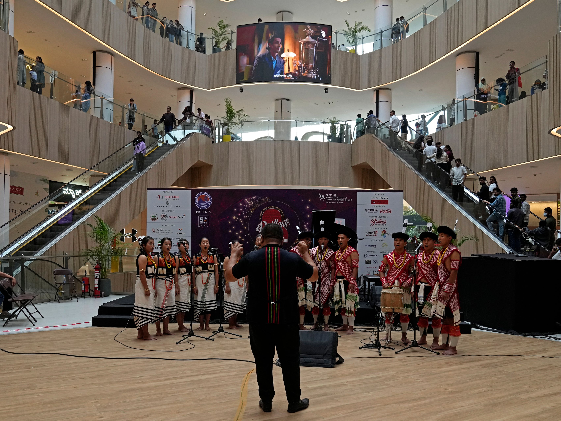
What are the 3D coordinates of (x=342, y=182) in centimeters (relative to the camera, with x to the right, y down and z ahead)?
(263, -117, 2190)

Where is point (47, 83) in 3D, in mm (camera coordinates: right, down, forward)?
(-7209, -3917, 15879)

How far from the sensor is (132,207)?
16.2m

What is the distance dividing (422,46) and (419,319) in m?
16.7

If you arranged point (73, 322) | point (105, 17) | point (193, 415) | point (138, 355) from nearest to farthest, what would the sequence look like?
point (193, 415)
point (138, 355)
point (73, 322)
point (105, 17)

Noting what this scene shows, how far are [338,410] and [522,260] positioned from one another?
17.6ft

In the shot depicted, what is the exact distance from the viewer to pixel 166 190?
37.4ft

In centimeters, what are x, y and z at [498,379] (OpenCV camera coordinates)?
(240, 186, 564)

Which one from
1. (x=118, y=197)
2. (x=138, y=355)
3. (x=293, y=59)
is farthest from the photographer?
(x=293, y=59)

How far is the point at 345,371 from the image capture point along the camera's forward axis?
19.7 feet

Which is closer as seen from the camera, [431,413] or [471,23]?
[431,413]

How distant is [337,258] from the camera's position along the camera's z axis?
8435mm

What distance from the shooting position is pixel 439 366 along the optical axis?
6.31 metres

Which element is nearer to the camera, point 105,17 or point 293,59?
point 105,17

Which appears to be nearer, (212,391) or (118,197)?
(212,391)

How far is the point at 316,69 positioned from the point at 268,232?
2044 centimetres

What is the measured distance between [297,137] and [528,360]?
16.2 m

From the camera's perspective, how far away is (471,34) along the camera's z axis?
708 inches

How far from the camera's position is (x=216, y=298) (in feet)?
29.3

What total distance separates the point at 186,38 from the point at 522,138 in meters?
15.9

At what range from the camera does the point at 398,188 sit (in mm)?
17770

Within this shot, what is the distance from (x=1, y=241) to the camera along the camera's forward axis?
11.4m

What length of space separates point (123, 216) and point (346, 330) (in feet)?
31.0
